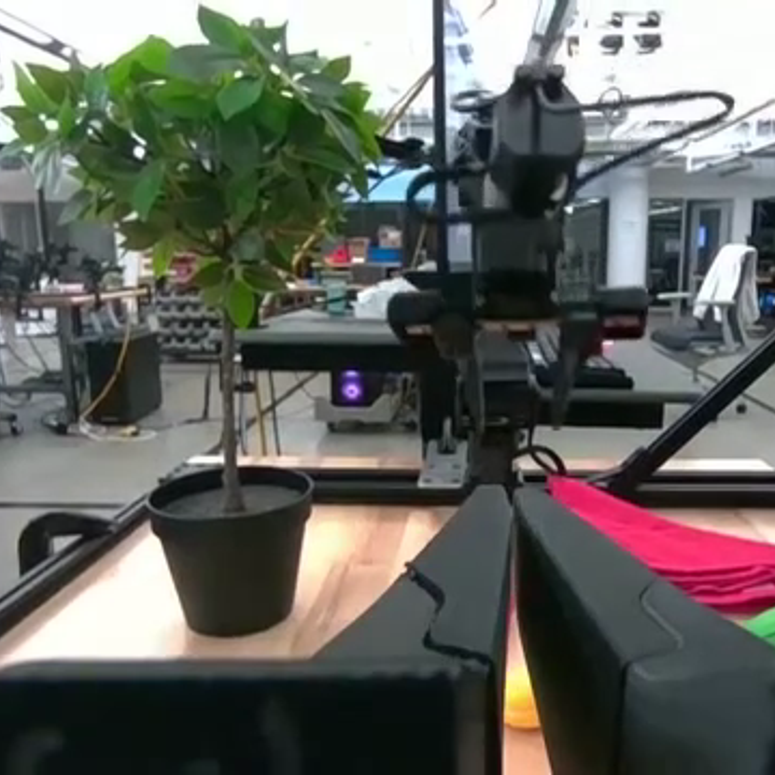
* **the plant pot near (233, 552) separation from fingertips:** 42.5 centimetres
